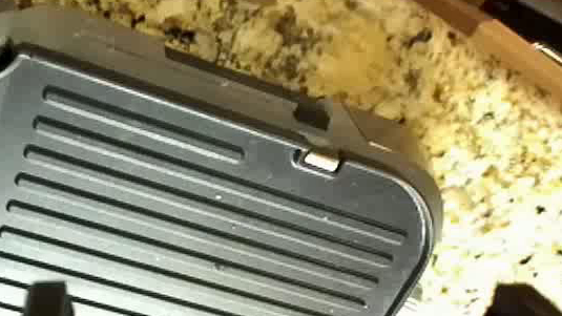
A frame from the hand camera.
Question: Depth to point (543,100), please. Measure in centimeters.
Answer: 49.1cm

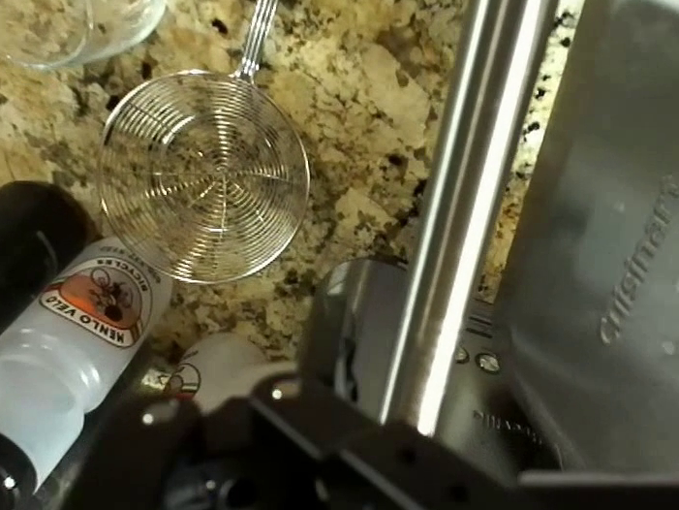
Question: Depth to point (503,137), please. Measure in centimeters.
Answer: 16.2cm

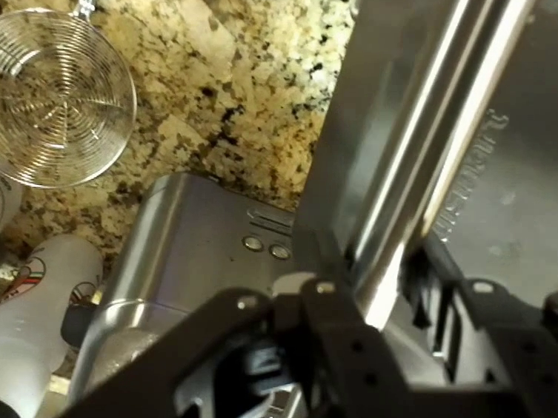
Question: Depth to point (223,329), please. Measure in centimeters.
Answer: 10.8cm

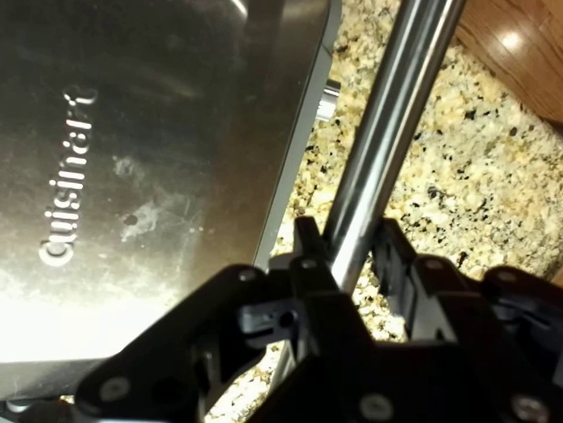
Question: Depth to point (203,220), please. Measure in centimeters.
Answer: 22.4cm

